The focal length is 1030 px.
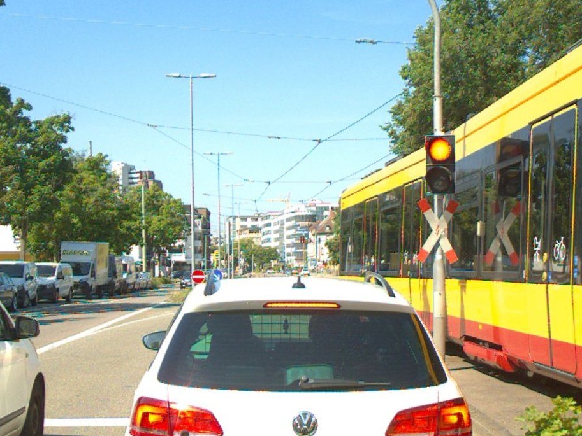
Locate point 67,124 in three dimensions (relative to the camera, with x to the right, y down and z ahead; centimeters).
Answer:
(-1210, -485, 5597)

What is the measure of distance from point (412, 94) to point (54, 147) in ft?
68.0

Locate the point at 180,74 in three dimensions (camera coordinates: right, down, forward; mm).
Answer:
(-5255, -6488, 49196)

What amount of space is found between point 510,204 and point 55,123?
149 ft

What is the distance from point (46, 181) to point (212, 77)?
39.8 feet

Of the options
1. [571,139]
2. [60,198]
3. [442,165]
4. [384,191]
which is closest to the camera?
[571,139]

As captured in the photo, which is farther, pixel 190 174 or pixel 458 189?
pixel 190 174

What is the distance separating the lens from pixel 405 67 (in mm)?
60940

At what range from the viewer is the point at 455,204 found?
532 inches

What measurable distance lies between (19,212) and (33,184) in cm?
188

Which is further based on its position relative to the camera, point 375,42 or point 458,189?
point 375,42

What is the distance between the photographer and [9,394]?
724cm

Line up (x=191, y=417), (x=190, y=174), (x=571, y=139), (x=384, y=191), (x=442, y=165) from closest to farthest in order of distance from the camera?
(x=191, y=417)
(x=571, y=139)
(x=442, y=165)
(x=384, y=191)
(x=190, y=174)

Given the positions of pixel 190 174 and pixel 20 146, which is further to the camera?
pixel 20 146

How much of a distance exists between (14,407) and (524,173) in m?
6.97

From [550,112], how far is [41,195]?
47469 millimetres

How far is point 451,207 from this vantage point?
13.7 m

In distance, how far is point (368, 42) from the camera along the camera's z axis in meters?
21.0

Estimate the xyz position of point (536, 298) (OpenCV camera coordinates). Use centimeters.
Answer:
(252, 79, 1056)

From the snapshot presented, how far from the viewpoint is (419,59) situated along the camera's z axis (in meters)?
55.6

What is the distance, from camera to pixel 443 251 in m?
13.6

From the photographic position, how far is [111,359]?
660 inches

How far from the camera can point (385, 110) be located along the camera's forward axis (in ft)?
197
